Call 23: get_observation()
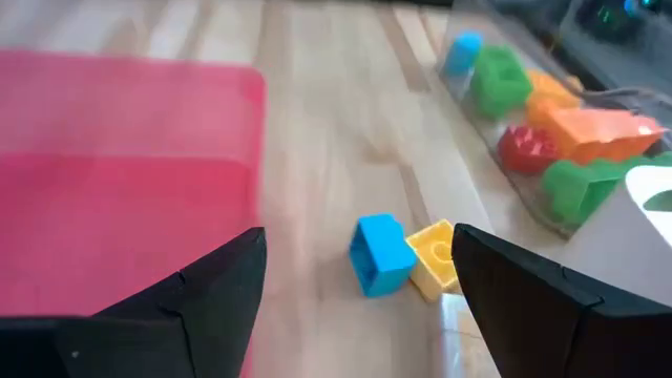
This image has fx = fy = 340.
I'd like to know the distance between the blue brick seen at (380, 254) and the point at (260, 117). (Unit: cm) 15.8 centimeters.
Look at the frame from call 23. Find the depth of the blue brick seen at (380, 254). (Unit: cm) 17.0 centimeters.
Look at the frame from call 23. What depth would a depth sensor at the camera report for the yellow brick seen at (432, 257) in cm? 18.4 centimeters.
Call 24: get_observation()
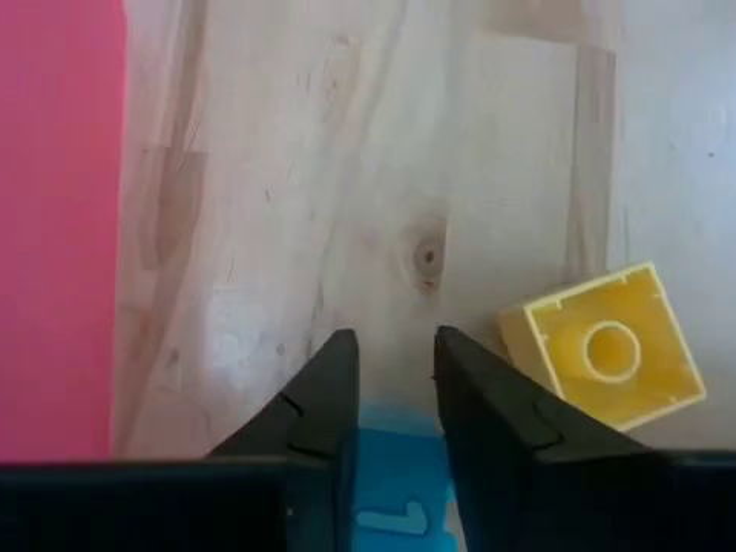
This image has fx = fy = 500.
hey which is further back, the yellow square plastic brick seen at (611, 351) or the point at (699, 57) The point at (699, 57).
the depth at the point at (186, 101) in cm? 13.2 centimeters.
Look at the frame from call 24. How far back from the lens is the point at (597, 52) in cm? 14.3 centimeters.
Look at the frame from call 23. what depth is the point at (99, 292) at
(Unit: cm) 17.0 centimeters.
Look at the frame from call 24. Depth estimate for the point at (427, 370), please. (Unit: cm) 12.9 centimeters.
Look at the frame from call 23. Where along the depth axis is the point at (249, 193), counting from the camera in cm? 22.2 centimeters.
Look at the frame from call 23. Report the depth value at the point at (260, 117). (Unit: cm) 27.2 centimeters.
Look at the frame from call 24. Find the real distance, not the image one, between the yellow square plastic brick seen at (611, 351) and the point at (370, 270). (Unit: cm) 5.9 centimeters.
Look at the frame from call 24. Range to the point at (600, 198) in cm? 13.8 centimeters.
